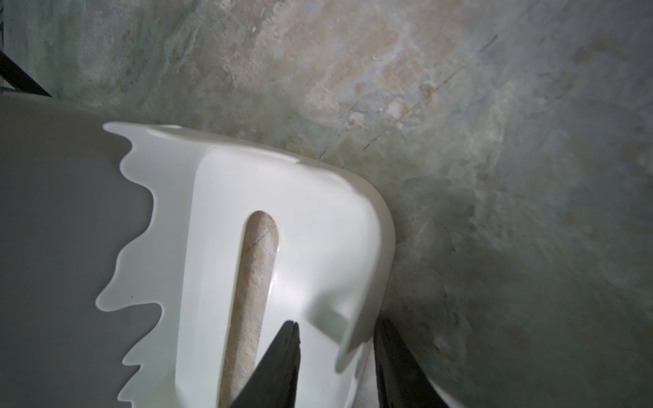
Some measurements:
Operator: distance camera point x=454, y=34
[inches]
Robot: ~2.9 inches
Operator: What distance is point x=290, y=341 from the camera at (inches)?
Robot: ~3.3 inches
Operator: Depth-wise, point x=365, y=131 or point x=188, y=179: which comes first?
Robot: point x=365, y=131
